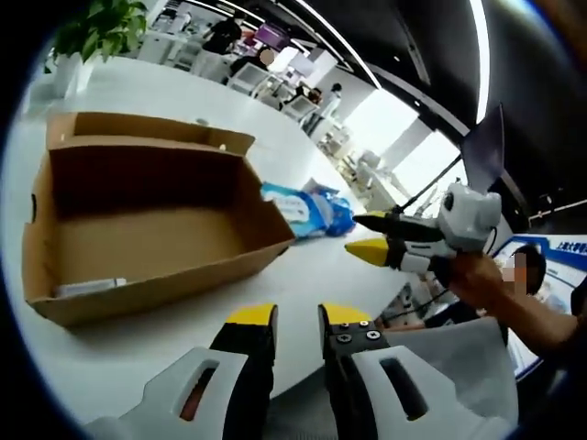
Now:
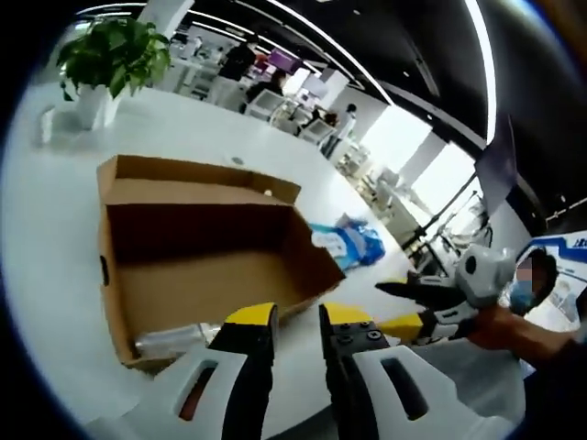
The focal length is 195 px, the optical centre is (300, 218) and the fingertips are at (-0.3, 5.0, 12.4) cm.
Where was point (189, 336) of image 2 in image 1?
[105, 287]
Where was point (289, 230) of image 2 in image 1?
[237, 183]
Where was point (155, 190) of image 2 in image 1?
[105, 140]
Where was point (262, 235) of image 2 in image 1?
[210, 189]
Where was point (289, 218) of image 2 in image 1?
[237, 169]
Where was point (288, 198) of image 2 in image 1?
[240, 150]
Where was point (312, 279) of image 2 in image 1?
[259, 239]
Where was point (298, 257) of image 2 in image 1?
[245, 212]
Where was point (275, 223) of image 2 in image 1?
[224, 176]
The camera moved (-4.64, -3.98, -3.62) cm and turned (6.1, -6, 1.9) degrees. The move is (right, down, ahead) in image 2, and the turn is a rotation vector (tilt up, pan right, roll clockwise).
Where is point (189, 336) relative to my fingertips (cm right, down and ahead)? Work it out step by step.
In image 1: (105, 287)
Lens distortion: too large to triangulate
Depth ≈ 15.1 cm
Right of the camera ≈ -11.6 cm
Down from the camera ≈ 12.3 cm
From the fingertips = (right, down, depth) - fingertips = (-11.6, 12.3, 15.1) - (-0.3, 5.0, 12.4) = (-11.3, 7.3, 2.7) cm
Is that point where the fingertips would close? no
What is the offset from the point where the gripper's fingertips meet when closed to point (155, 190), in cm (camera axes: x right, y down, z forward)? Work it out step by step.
In image 1: (105, 140)
Lens distortion: too large to triangulate
Depth ≈ 21.6 cm
Right of the camera ≈ -20.4 cm
Down from the camera ≈ -4.0 cm
From the fingertips = (right, down, depth) - fingertips = (-20.4, -4.0, 21.6) - (-0.3, 5.0, 12.4) = (-20.1, -9.0, 9.2) cm
Is that point where the fingertips would close? no
